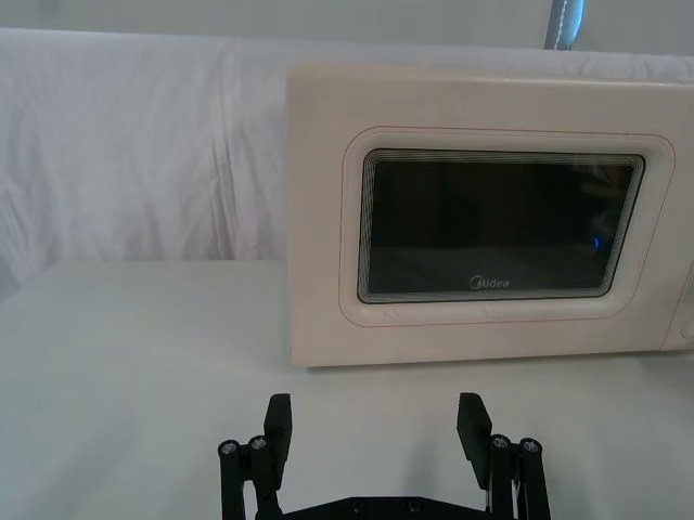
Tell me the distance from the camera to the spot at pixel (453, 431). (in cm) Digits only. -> 32.7
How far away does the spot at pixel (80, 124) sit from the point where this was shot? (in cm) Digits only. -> 60.6
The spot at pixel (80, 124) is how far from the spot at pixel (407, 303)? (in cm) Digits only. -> 54.7
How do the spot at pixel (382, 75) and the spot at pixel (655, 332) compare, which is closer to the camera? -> spot at pixel (382, 75)
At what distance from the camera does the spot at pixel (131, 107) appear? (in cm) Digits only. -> 60.5
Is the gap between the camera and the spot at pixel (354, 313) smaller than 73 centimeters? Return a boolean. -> True
